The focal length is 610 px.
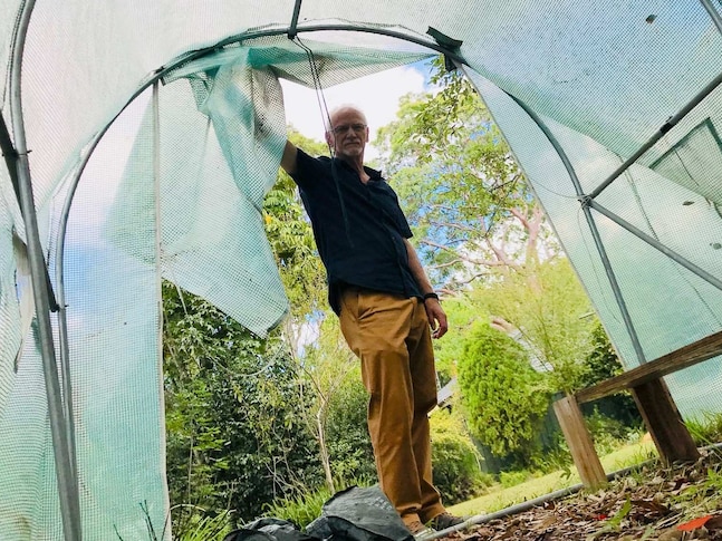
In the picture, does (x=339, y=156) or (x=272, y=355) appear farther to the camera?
(x=272, y=355)

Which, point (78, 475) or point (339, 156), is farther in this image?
point (339, 156)

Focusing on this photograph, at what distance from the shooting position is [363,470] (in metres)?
6.10

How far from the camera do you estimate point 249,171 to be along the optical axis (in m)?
2.29

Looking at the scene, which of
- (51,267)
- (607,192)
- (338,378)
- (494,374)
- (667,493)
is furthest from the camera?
(494,374)

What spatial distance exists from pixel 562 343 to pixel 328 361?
291cm

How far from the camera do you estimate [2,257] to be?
143 centimetres

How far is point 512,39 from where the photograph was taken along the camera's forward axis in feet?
8.25

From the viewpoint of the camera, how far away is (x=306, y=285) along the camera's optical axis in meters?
6.00

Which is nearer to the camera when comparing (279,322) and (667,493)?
(667,493)

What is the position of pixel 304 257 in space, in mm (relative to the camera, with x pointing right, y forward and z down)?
(-558, 6067, -132)

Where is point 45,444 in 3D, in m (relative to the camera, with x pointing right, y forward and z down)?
(-0.98, 1.92, 0.54)

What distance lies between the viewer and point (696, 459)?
2.27 metres

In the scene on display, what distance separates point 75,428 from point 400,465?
1.08 meters

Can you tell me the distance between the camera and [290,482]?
5.73 m

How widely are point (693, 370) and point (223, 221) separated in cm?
219

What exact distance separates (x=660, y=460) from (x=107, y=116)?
2515mm

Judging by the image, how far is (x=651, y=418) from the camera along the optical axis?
2381mm

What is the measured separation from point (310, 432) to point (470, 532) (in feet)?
12.6

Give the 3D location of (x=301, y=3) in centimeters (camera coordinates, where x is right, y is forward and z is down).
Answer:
(-24, 251, -109)

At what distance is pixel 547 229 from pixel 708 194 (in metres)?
9.02

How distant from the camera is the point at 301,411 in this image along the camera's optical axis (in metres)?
5.76

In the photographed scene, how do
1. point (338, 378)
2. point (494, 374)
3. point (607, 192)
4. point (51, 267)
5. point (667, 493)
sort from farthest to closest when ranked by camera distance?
point (494, 374) → point (338, 378) → point (607, 192) → point (51, 267) → point (667, 493)
